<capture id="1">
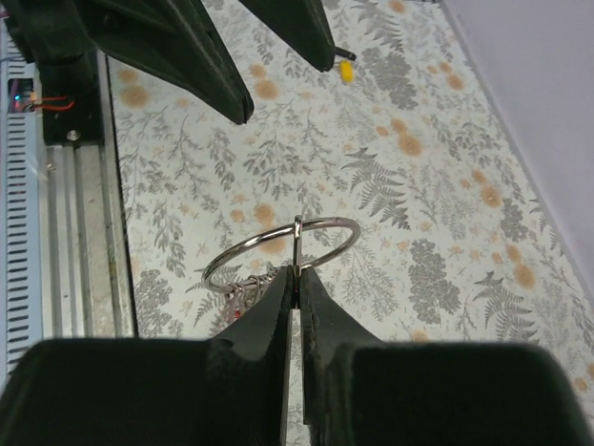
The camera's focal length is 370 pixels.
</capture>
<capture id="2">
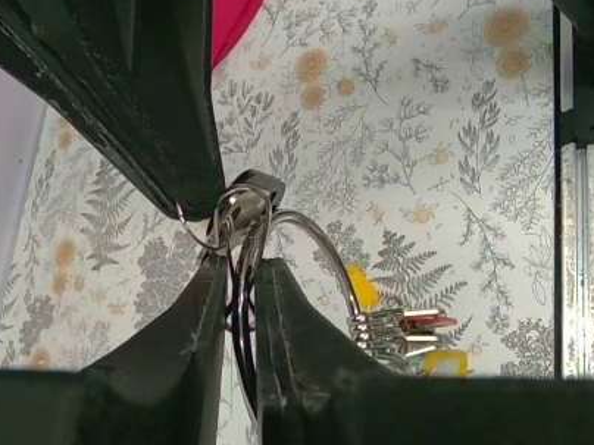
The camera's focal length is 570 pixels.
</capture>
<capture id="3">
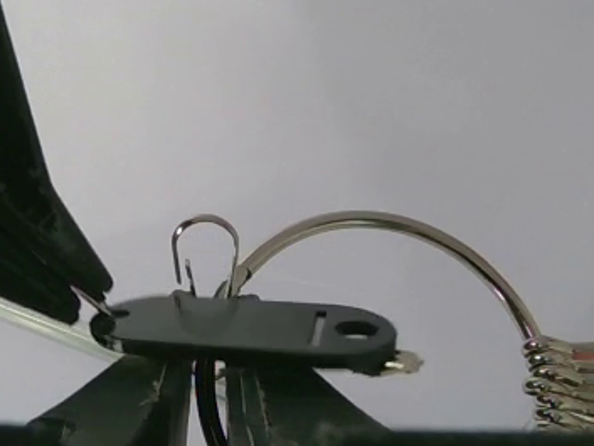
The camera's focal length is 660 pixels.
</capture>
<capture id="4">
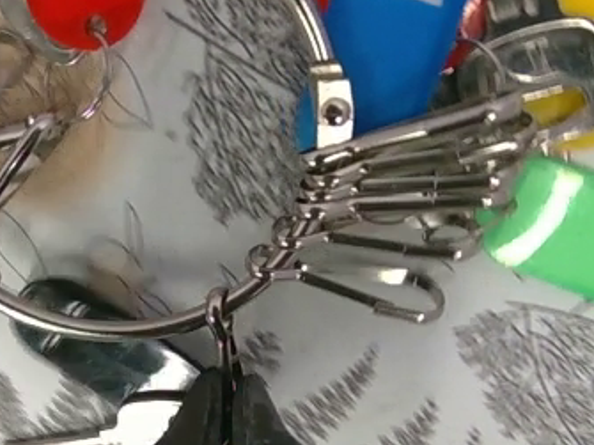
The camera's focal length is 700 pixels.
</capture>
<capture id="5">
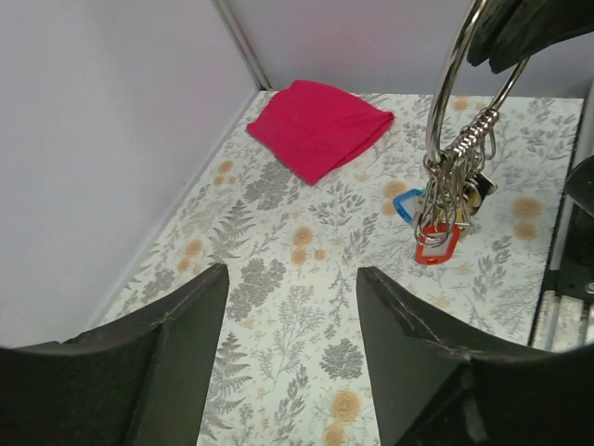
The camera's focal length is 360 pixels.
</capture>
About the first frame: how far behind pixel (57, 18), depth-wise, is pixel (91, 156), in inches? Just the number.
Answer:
3.6
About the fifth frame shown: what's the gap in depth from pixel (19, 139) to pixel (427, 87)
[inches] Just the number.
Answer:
8.1
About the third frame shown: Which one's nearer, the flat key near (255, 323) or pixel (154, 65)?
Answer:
flat key near (255, 323)
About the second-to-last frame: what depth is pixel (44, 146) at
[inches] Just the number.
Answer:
5.4
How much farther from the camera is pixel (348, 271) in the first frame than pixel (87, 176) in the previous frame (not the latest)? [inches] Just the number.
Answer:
15.2
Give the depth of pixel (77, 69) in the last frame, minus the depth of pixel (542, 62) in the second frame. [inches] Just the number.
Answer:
4.0
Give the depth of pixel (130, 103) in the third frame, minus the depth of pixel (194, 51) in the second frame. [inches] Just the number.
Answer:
23.8
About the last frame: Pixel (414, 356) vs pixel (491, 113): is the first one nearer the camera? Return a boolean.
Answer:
true
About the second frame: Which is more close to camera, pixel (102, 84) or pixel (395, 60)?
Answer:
pixel (102, 84)
